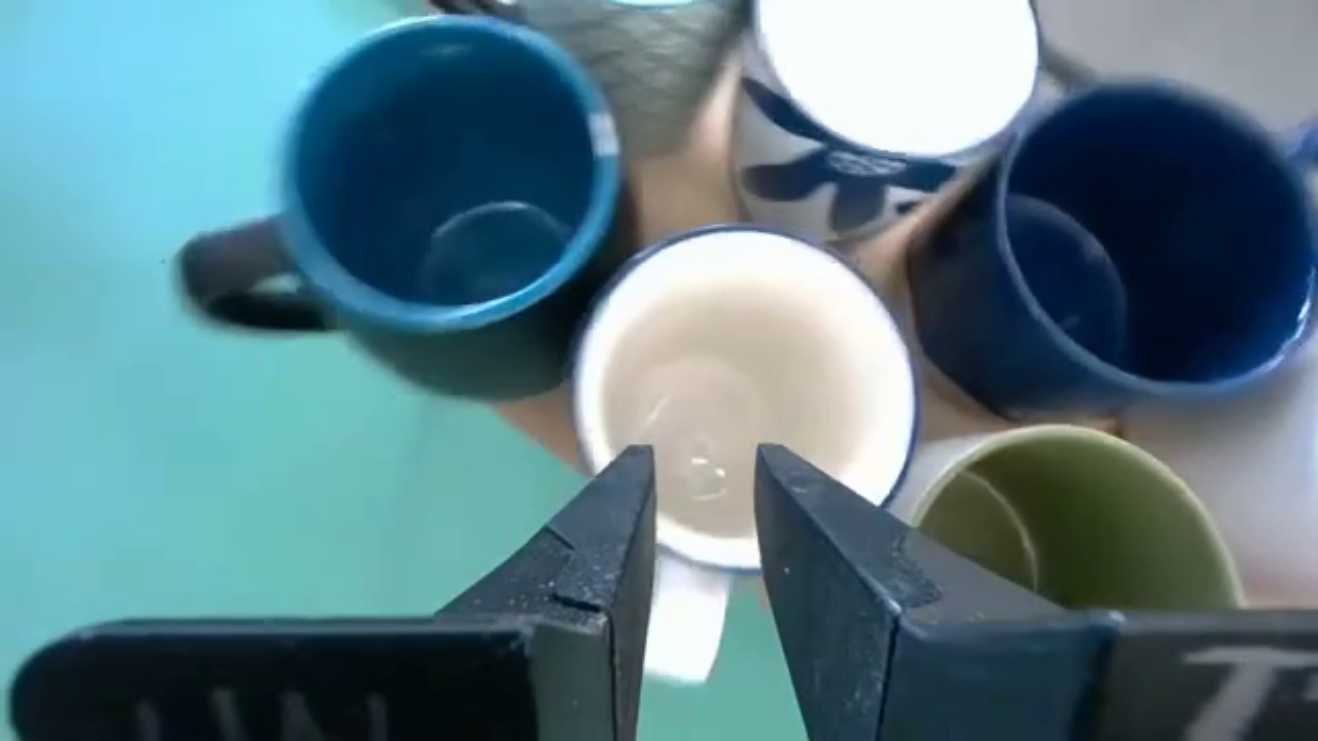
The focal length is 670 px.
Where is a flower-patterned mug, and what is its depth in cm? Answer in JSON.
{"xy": [872, 112], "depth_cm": 18.3}
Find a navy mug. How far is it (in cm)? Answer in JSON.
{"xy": [1164, 184], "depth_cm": 25.1}
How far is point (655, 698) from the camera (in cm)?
39.0
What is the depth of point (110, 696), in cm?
3.5
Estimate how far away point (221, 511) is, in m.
0.396
